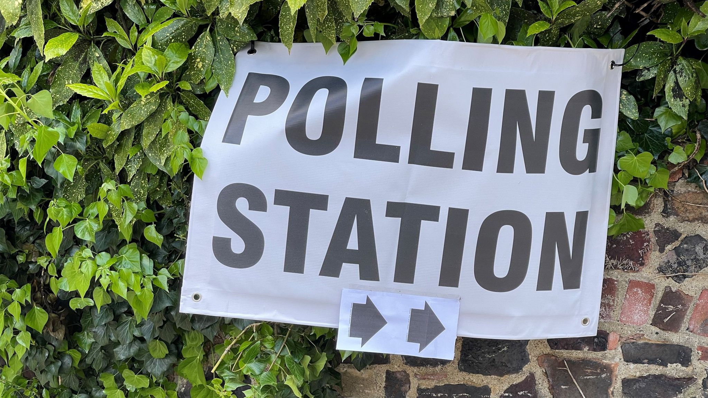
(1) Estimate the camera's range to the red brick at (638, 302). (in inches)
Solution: Estimated at 58 inches.
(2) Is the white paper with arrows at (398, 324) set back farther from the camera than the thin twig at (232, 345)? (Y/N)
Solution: N.
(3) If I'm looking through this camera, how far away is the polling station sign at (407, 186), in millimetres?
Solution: Roughly 1324 millimetres from the viewpoint.
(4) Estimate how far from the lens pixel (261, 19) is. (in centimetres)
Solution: It's roughly 141 centimetres from the lens.
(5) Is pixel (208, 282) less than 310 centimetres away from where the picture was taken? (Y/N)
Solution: Y.
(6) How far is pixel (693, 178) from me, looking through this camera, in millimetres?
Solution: 1420 millimetres.
